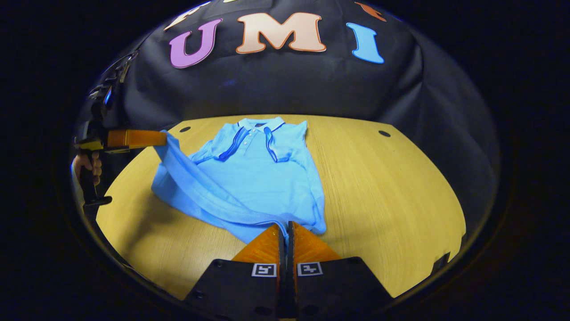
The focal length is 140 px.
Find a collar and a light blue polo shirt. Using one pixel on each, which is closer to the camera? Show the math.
Collar: at (248, 123), depth ≈ 44.5 cm
Light blue polo shirt: at (244, 185), depth ≈ 24.0 cm
Comparison: 24.0 < 44.5
Answer: light blue polo shirt
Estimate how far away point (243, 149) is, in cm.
32.7
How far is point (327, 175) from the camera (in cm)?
26.7
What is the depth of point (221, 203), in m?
0.190
